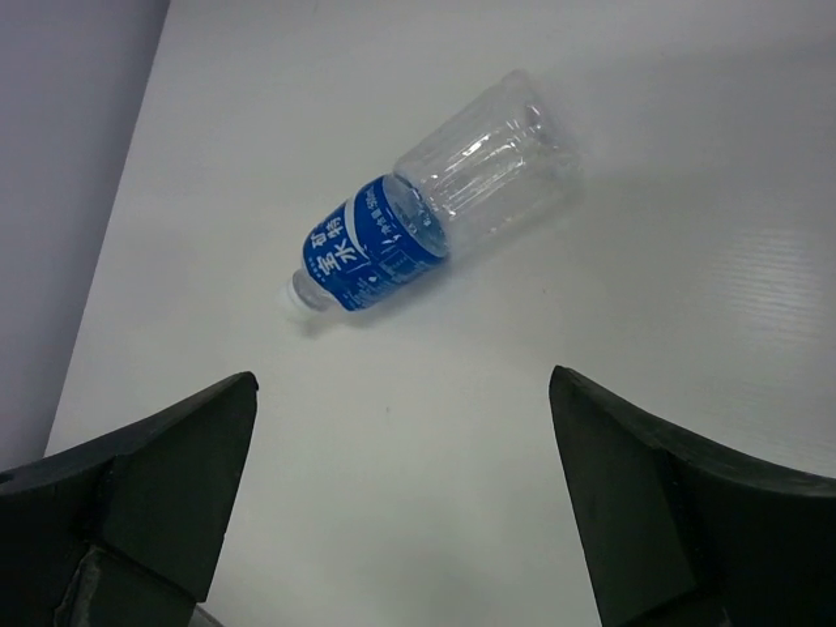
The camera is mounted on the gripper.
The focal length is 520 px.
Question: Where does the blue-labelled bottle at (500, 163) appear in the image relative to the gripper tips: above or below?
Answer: Above

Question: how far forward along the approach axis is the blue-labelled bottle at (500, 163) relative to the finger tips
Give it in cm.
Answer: ~19.5 centimeters

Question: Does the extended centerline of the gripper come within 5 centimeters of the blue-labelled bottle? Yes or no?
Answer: No

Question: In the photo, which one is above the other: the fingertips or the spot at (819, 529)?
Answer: The fingertips

